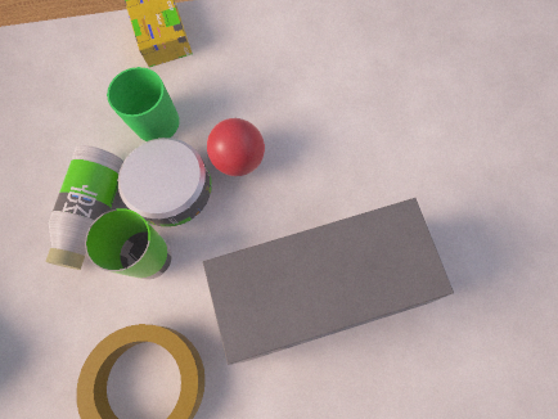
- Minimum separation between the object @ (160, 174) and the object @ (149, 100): 1.2 centimeters
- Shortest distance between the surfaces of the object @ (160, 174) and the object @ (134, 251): 0.8 centimeters
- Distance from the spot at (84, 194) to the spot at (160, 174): 7.0 centimeters
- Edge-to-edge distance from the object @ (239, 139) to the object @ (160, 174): 0.7 centimeters
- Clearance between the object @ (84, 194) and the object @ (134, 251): 2.2 centimeters
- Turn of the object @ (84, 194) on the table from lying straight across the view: 78°
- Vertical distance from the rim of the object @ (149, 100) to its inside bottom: 5.1 centimeters
